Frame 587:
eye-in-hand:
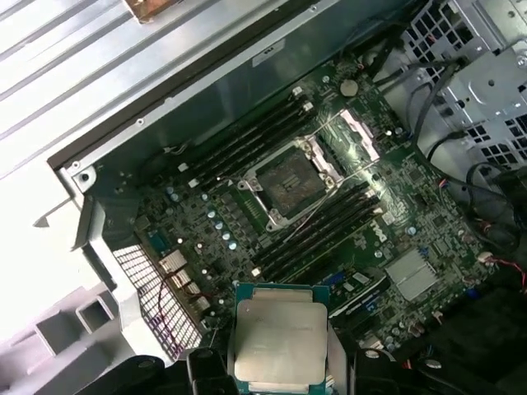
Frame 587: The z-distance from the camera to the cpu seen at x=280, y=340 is fifteen centimetres.
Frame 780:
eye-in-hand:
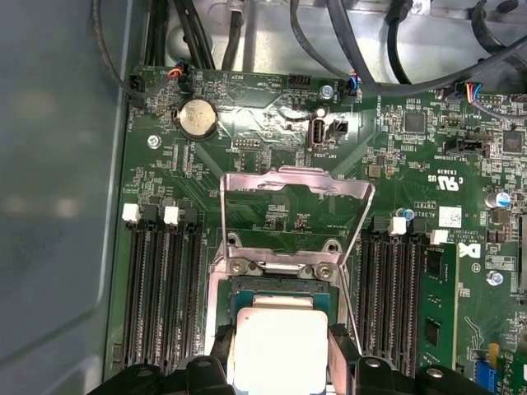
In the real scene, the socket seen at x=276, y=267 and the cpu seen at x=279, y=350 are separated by four centimetres, point to point.
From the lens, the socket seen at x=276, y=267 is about seventeen centimetres away.
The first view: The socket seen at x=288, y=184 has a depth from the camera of thirty-six centimetres.
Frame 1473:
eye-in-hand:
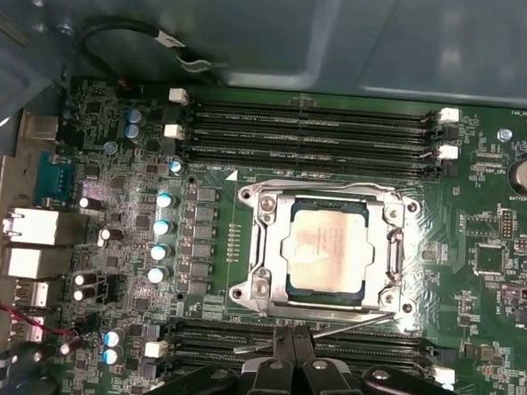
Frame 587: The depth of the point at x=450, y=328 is thirty-two centimetres.
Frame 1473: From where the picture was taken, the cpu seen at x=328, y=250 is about nineteen centimetres away.
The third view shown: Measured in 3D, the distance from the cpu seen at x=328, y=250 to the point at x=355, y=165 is five centimetres.
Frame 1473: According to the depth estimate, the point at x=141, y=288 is twenty centimetres from the camera.
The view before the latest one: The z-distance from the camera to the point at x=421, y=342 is seventeen centimetres.
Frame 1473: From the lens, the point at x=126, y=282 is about twenty centimetres away.
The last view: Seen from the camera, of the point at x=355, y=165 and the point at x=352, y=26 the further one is the point at x=355, y=165.
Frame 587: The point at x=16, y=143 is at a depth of thirty-seven centimetres.
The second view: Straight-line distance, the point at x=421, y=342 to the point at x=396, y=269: four centimetres.
